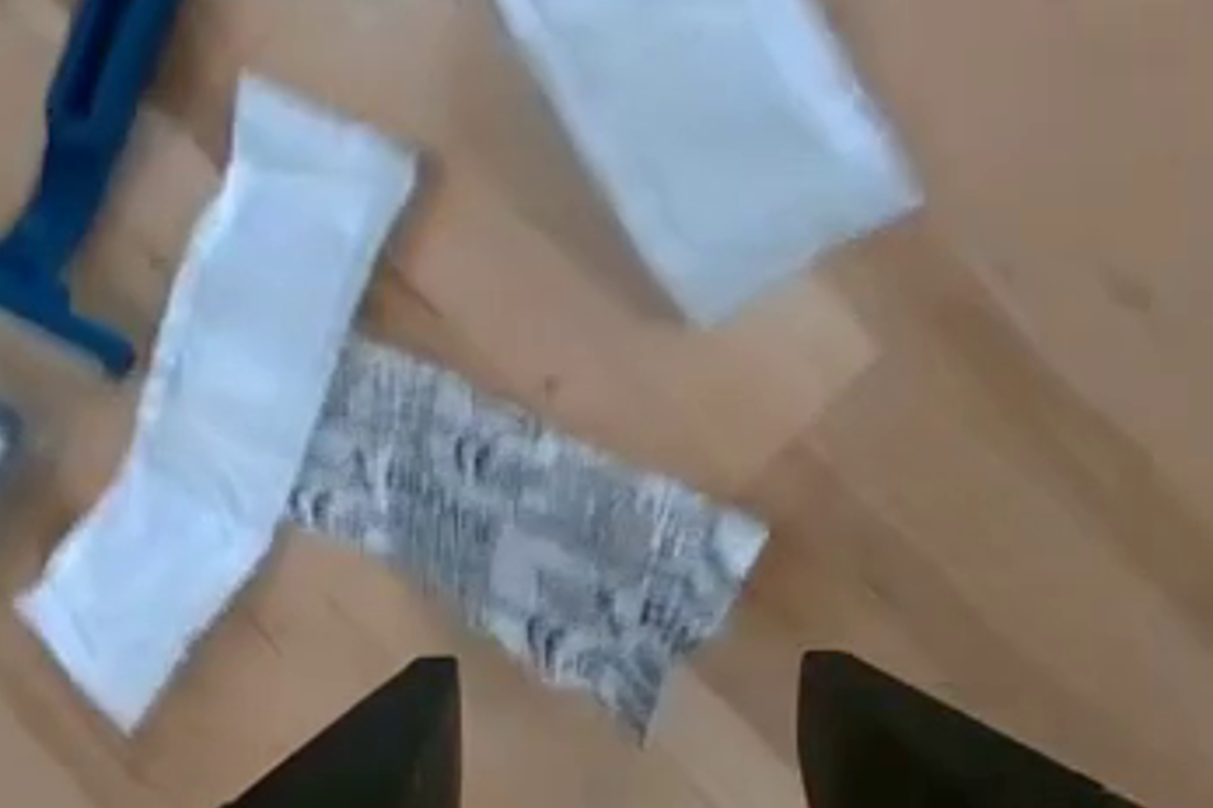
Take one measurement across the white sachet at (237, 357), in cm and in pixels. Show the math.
Real size ≈ 9.1 cm
Edge pixels: (91, 701), (341, 116)
Apparent size = √((341 − 91)² + (701 − 116)²) = 636 px
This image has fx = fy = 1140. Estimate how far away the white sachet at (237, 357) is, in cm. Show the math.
Depth = focal length × real size / apparent size = 1140 × 9.1 / 636 = 16.3 cm
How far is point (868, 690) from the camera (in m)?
0.10
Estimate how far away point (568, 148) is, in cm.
13.3
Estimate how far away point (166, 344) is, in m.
0.16
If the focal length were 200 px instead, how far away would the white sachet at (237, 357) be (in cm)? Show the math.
Depth = focal length × real size / apparent size = 200 × 9.1 / 636 = 2.9 cm
